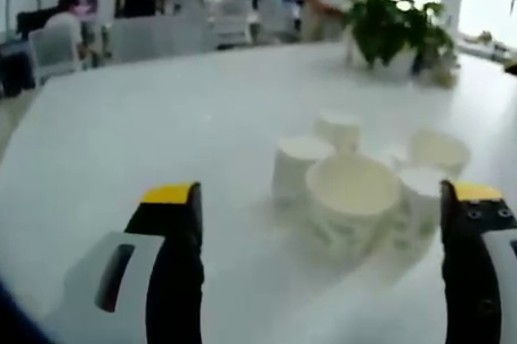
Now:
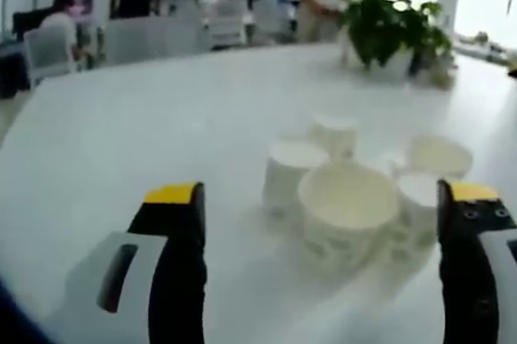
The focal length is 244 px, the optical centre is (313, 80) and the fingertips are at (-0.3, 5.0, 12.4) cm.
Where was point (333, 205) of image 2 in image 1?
[338, 193]
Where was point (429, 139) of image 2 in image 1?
[431, 135]
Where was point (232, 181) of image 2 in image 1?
[238, 177]
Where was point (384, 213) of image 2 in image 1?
[385, 201]
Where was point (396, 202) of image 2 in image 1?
[397, 191]
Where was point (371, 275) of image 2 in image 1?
[375, 262]
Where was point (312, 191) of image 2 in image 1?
[318, 181]
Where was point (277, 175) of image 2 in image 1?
[285, 167]
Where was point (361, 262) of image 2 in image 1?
[365, 249]
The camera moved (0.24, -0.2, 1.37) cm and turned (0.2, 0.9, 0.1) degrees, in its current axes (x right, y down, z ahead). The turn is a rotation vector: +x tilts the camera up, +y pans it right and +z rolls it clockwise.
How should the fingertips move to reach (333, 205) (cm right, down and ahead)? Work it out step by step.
In image 1: (338, 193)
Lens distortion: too large to triangulate
Depth ≈ 15.0 cm
Right of the camera ≈ 1.3 cm
Down from the camera ≈ 8.5 cm
From the fingertips = (right, down, depth) - fingertips = (1.3, 8.5, 15.0) - (-0.3, 5.0, 12.4) = (1.6, 3.5, 2.6) cm
If I closed now, would that point be between the fingertips? no
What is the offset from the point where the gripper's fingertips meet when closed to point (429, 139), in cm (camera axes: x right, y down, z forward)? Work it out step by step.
In image 1: (431, 135)
Lens distortion: too large to triangulate
Depth ≈ 24.2 cm
Right of the camera ≈ 12.8 cm
Down from the camera ≈ 6.5 cm
From the fingertips = (right, down, depth) - fingertips = (12.8, 6.5, 24.2) - (-0.3, 5.0, 12.4) = (13.1, 1.5, 11.8) cm
If I closed now, would that point be between the fingertips? no
